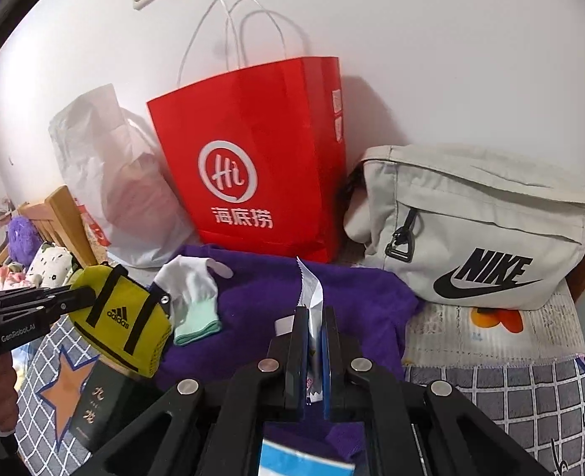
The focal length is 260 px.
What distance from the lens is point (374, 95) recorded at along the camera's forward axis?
0.967 ft

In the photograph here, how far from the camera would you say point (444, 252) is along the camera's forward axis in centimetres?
23.9

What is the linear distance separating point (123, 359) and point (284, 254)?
24.1 centimetres

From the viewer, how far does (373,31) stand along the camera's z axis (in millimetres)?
239

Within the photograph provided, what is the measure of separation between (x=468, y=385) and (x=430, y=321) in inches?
3.75

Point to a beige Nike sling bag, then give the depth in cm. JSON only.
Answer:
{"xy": [477, 231], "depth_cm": 21.5}

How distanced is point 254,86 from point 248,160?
85mm

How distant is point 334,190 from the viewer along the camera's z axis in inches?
12.34

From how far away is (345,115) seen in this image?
1.063ft

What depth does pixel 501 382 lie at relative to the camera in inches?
7.00

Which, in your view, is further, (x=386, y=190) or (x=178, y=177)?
(x=178, y=177)

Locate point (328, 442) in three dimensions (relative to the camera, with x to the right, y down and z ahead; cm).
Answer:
(2.6, 17.0, 16.4)

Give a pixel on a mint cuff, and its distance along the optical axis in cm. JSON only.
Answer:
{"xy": [198, 318], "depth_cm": 31.4}

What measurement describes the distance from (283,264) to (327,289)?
6.5 cm

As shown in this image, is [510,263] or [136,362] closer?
[136,362]

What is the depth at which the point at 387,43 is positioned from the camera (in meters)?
0.24

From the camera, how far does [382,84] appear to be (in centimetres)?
28.1

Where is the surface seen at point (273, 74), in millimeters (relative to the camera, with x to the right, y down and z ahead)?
(-21, -156, 210)

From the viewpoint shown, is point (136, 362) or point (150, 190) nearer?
point (136, 362)
